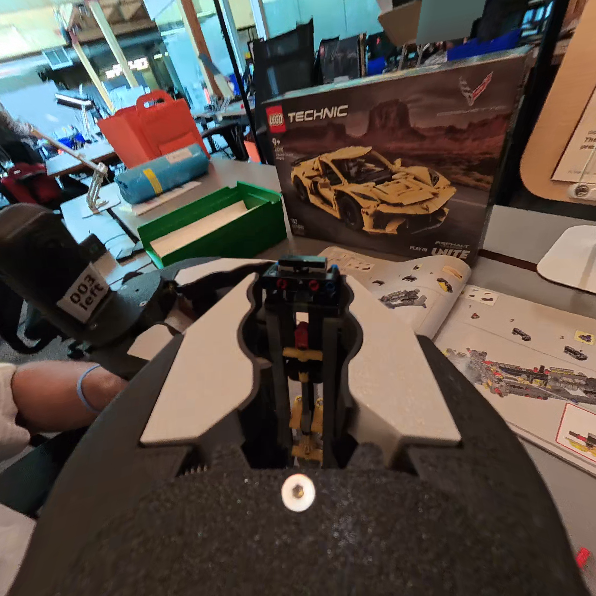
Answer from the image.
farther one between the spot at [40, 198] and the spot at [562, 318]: The spot at [40, 198]
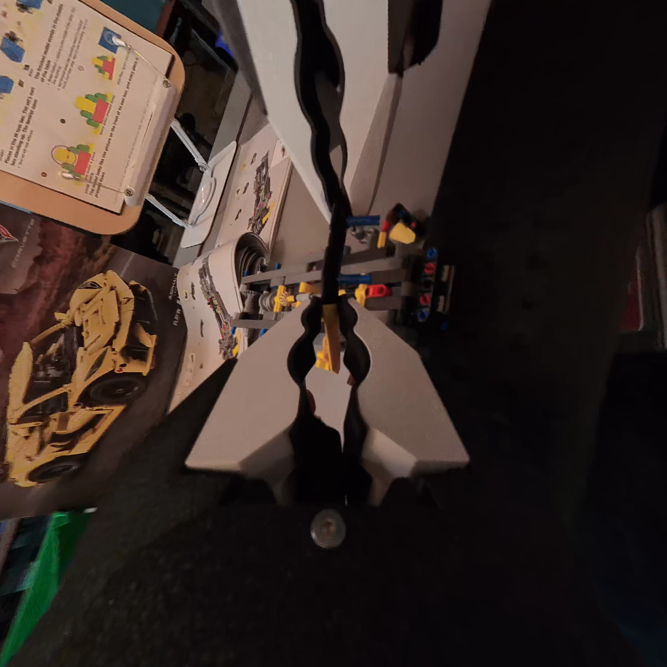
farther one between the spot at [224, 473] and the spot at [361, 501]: The spot at [361, 501]
